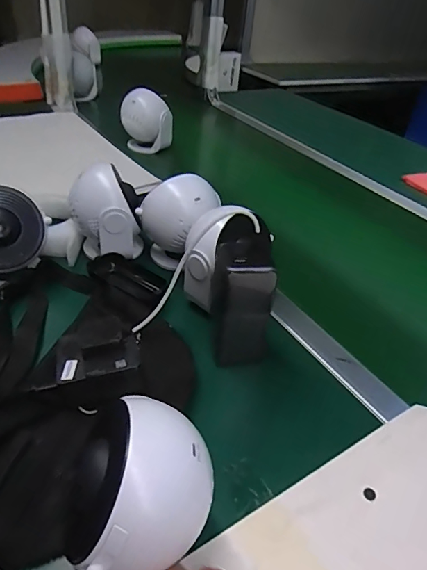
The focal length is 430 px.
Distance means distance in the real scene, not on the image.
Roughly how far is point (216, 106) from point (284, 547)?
4.204ft

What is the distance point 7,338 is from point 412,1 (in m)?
2.534

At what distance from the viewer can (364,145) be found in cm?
117.6

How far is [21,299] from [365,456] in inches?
16.01

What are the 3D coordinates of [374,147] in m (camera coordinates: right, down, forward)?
(0.432, -0.368, 1.165)

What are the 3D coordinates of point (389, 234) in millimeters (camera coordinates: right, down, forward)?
(471, -134, 1157)

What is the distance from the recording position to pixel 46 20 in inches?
40.56

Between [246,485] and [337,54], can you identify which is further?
[337,54]

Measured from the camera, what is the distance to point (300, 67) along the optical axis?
218.1 cm

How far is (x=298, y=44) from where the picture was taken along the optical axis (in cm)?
211.1

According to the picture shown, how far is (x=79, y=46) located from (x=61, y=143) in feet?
1.872

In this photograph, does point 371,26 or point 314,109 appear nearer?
point 314,109

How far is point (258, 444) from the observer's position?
0.479 metres

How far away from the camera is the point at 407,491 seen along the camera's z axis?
1.237ft

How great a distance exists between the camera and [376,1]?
2.135 metres

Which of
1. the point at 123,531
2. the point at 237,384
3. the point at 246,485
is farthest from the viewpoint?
the point at 237,384

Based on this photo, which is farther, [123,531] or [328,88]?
[328,88]

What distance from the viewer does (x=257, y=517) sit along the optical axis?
1.129 feet

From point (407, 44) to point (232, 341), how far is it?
244.1 cm

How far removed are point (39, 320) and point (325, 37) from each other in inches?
87.61

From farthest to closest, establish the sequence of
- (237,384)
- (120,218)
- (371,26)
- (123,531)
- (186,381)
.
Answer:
(371,26) > (120,218) > (237,384) > (186,381) > (123,531)

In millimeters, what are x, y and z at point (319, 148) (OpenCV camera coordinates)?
(298, -383, 1219)

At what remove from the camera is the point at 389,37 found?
2.238 meters
